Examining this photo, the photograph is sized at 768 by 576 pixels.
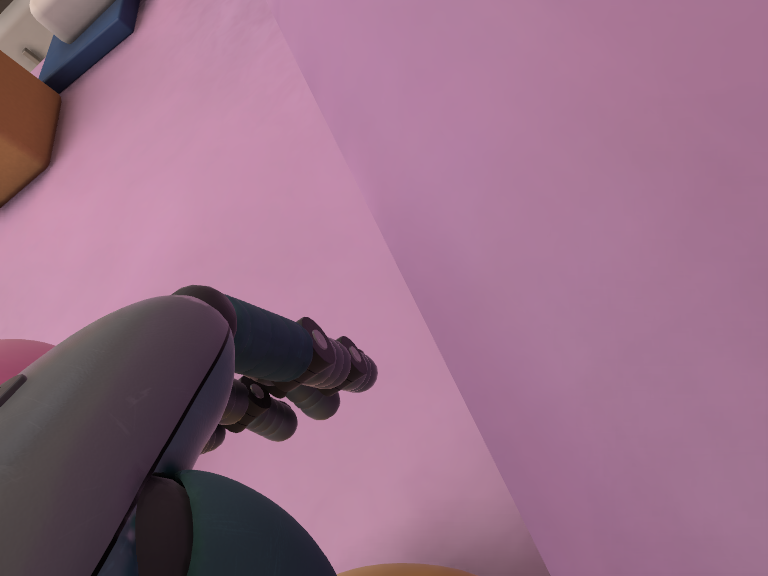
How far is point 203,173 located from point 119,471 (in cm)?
53.3

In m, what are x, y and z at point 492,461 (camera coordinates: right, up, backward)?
(0.050, -0.080, -0.299)

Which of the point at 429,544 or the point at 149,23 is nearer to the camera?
the point at 429,544

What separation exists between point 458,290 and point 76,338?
0.087 m

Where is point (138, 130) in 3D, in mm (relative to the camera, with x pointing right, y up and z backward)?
(-273, 175, -723)

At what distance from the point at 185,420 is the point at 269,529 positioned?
22 millimetres

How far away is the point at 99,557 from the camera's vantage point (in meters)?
0.078

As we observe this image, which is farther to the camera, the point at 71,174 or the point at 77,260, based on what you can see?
the point at 71,174

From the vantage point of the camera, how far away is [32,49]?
2228 mm

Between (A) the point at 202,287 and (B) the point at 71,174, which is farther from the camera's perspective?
(B) the point at 71,174

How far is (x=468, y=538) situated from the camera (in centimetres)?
28.8

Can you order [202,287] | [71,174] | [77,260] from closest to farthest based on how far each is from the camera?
1. [202,287]
2. [77,260]
3. [71,174]

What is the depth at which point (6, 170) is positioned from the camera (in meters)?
0.813

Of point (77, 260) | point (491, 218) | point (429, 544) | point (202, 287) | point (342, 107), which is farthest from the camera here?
point (77, 260)

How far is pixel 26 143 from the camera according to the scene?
0.806 meters

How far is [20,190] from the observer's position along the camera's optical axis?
0.842m

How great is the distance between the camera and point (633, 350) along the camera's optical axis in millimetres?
38

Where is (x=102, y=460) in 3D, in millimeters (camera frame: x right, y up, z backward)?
(-38, -23, -87)

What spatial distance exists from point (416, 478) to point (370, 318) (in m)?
0.104

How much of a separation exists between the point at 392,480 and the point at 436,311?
28.0cm

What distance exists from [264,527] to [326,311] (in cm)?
31.4

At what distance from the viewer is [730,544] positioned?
1.23 inches

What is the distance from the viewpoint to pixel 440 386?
33.5 cm
